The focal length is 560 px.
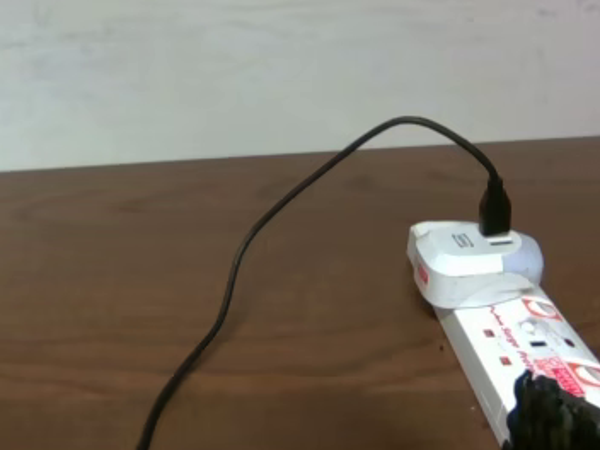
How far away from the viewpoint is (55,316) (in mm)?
373

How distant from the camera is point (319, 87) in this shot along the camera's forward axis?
57.3 cm

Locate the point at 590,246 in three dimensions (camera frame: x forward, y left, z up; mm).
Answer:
(449, -217, -17)

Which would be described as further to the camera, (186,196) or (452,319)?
(186,196)

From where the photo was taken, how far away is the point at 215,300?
38.9 centimetres

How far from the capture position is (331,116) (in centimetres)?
58.9

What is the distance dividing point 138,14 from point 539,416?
0.528 meters

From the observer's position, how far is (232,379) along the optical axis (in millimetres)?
324

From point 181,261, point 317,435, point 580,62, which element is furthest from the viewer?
point 580,62

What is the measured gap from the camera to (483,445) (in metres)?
0.289

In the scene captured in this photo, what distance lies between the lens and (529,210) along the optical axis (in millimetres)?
497

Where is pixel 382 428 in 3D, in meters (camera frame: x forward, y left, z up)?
(0.296, -0.043, -0.108)

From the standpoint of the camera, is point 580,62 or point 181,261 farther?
point 580,62

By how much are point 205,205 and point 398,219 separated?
0.568 ft

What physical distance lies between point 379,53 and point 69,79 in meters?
0.314

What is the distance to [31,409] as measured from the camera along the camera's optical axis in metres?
0.300

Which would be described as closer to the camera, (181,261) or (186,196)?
(181,261)

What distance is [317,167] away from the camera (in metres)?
0.578

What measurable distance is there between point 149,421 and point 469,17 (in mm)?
467

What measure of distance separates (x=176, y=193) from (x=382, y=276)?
22.8 centimetres

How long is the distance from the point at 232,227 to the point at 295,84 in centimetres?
17.9

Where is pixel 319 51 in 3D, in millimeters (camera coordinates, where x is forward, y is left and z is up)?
(556, -17, 170)

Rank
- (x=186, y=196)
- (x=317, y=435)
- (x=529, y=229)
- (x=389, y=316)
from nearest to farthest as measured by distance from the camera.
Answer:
(x=317, y=435) → (x=389, y=316) → (x=529, y=229) → (x=186, y=196)
